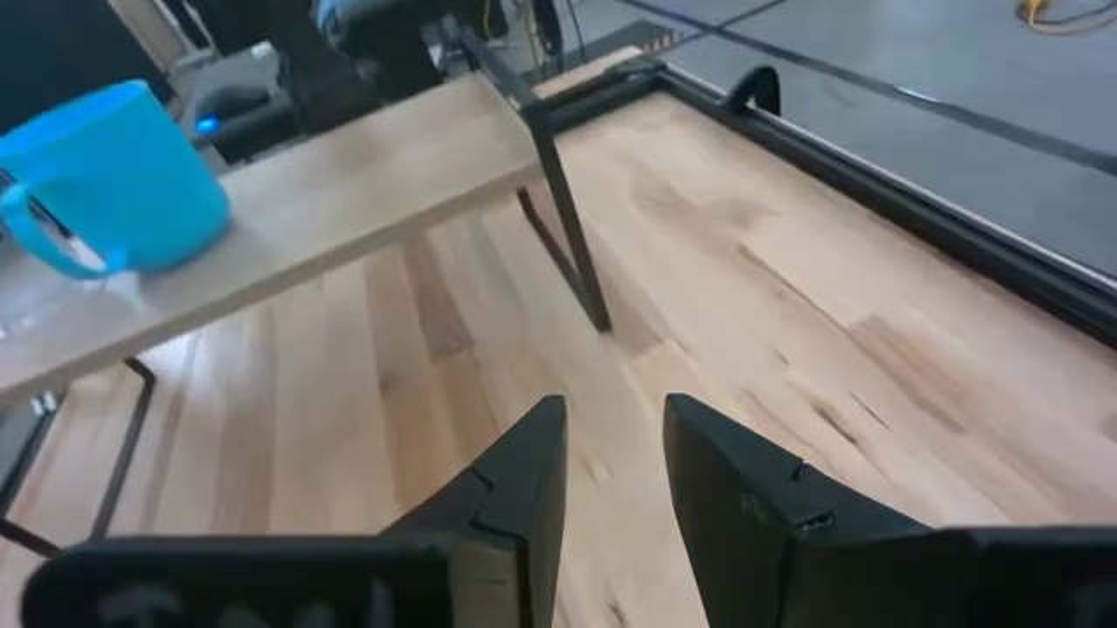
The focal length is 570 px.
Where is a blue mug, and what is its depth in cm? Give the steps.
Position in the image: (102, 159)
Opposite edges: (23, 246), (186, 138)
Span in the image = √((186 - 23)² + (246 - 138)²) = 196 px
Actual span ≈ 10.0 cm
Depth = focal length × actual span / span in the image = 570 × 10.0 / 196 = 29.1 cm
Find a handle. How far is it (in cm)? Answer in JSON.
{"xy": [28, 234], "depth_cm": 27.4}
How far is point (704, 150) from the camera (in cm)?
56.3
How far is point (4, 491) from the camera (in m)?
0.477
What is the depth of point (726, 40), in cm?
286.2
